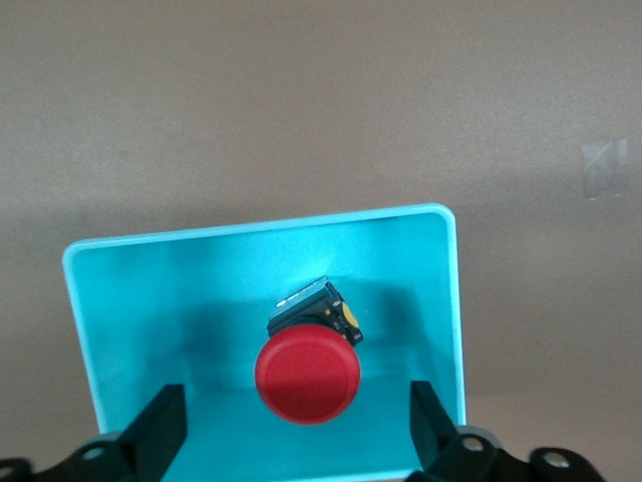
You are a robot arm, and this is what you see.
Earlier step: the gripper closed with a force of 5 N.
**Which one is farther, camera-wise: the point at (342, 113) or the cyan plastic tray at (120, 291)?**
point at (342, 113)

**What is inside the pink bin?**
The bin is actually cyan, and it holds a red round-capped button with a black body.

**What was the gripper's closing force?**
5 N

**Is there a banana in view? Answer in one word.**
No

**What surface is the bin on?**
It is on a plain, grayish-beige surface.

